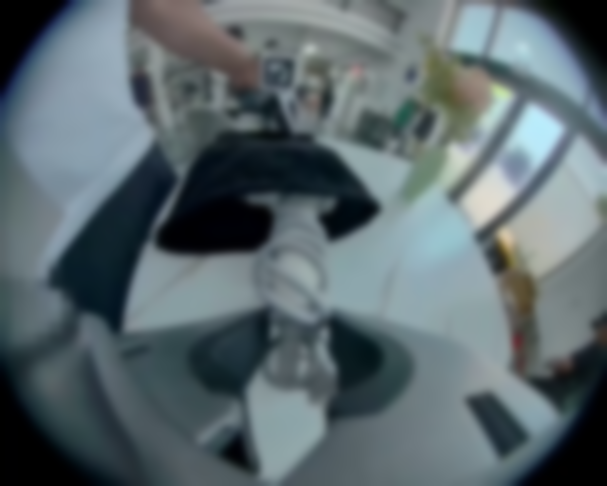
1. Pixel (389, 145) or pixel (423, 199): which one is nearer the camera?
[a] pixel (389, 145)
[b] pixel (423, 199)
b
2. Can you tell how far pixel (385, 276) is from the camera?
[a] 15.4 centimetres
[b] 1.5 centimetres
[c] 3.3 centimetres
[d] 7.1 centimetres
a
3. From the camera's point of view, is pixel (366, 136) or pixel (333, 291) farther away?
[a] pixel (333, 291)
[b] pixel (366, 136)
b
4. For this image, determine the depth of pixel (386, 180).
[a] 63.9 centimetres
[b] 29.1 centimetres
b
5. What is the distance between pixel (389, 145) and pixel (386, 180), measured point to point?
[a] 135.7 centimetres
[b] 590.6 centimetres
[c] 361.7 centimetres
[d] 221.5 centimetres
c
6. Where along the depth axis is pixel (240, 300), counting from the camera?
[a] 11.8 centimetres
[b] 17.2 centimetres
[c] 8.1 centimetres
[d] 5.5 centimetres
a
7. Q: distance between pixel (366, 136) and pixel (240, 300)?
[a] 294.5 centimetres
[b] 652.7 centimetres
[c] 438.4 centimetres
c
